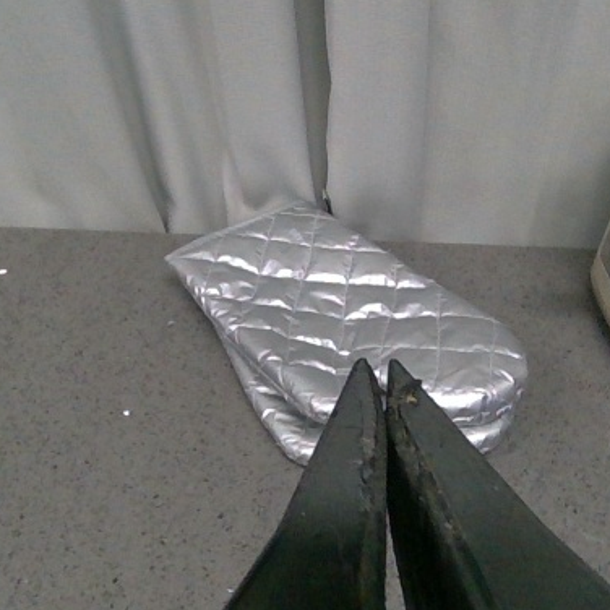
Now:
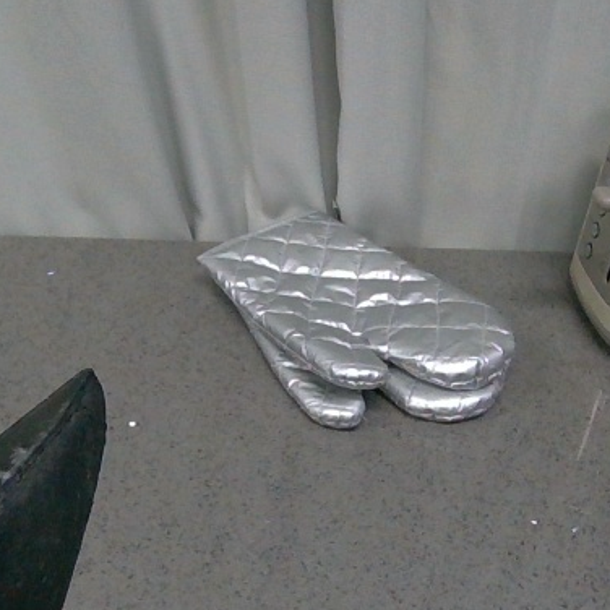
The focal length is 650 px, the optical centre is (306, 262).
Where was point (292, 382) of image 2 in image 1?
[267, 412]
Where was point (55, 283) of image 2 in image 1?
[7, 283]
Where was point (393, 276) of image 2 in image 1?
[388, 282]
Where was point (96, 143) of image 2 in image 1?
[51, 124]
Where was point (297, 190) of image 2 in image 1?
[282, 178]
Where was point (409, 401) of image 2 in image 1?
hidden
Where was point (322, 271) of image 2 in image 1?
[306, 275]
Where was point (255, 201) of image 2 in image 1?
[235, 190]
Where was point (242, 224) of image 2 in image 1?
[220, 214]
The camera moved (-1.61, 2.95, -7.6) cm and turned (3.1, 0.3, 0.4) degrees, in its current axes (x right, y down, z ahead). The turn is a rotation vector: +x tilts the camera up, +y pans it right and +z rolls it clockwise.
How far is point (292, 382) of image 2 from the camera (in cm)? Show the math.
Match in image 1: (267, 412)
Lens distortion: small
Without the rotation = (267, 412) rotated by (-3.1, -0.3, -0.4) degrees = (264, 450)
Disparity in y = 450 - 382 = 68 px
Pixels from centre = 450 - 262 = 188 px
Depth = (focal length · move down - pixels from centre · move ahead) / disparity = (650 · 2.95 - 188 · (-7.6)) / 68 = (1917.5 - (-1428.8)) / 68 = 3346.3 / 68 = 49.2 cm
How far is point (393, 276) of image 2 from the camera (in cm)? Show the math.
Match in image 1: (388, 282)
Lens distortion: small
Without the rotation = (388, 282) rotated by (-3.1, -0.3, -0.4) degrees = (385, 317)
Disparity in y = 317 - 276 = 41 px
Pixels from centre = 317 - 262 = 55 px
Depth = (focal length · move down - pixels from centre · move ahead) / disparity = (650 · 2.95 - 55 · (-7.6)) / 41 = (1917.5 - (-418)) / 41 = 2335.5 / 41 = 57.0 cm
